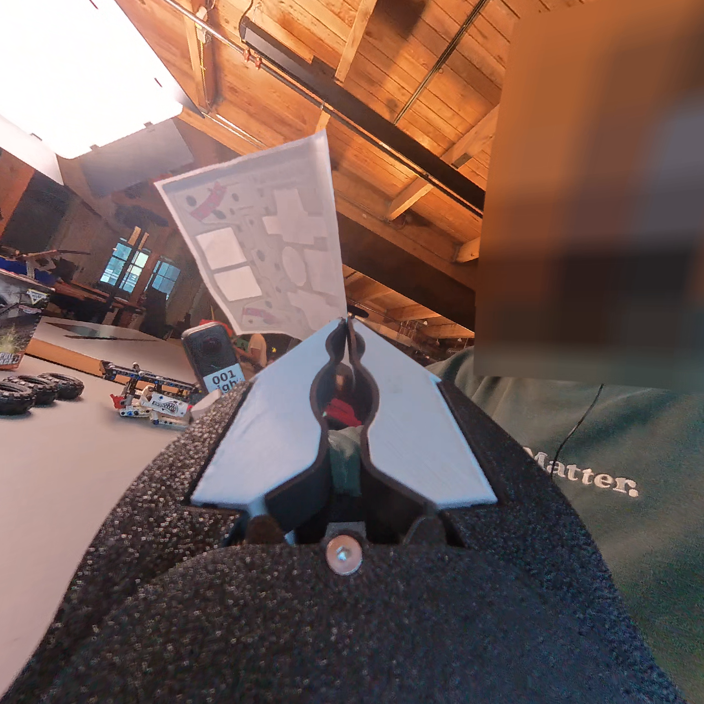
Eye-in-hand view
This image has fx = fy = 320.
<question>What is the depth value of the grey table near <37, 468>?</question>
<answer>~0.29 m</answer>
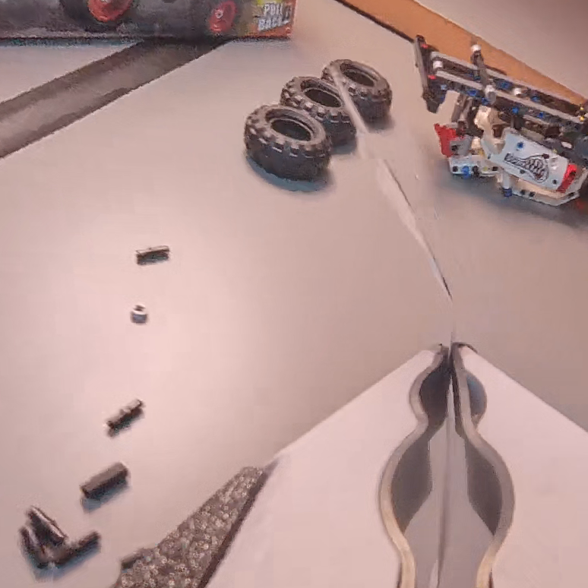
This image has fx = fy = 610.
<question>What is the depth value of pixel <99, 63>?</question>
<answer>~0.49 m</answer>
